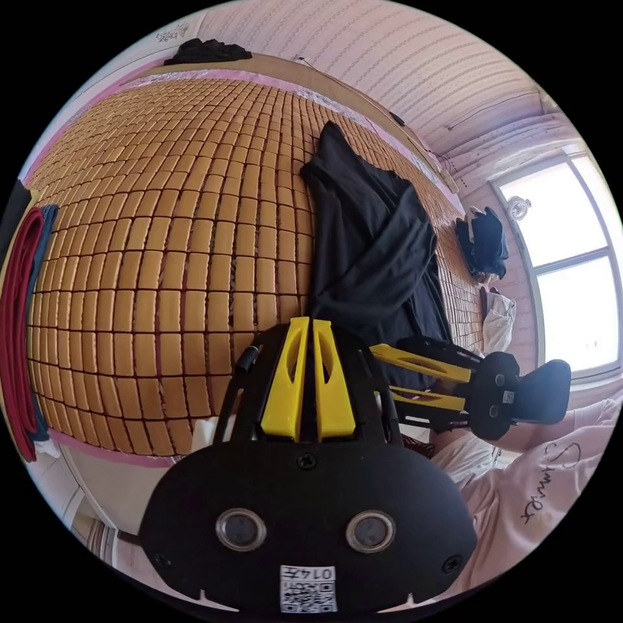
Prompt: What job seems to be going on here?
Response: Probably folding clothes.

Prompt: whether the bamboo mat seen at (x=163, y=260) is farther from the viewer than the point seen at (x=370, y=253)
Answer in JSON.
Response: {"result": false}

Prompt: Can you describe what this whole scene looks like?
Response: A black gripper with yellow fingers reaches over a bed covered with a mat of tan tiles, where a black garment is spread out. A second similar gripper is at the right, and more folded or bundled cloth lies around the edges. There is a bright window on the right and pale pink patterned walls.

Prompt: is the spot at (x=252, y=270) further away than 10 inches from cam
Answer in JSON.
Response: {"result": false}

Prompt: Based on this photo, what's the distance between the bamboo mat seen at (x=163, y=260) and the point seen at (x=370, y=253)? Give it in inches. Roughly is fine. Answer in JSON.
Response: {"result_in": 11}

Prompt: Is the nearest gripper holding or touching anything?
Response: Its yellow fingers are closed together right at the edge of the black garment, but it isn't clear whether they are gripping it.

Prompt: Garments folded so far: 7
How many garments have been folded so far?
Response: So far, 7 garments have been folded.

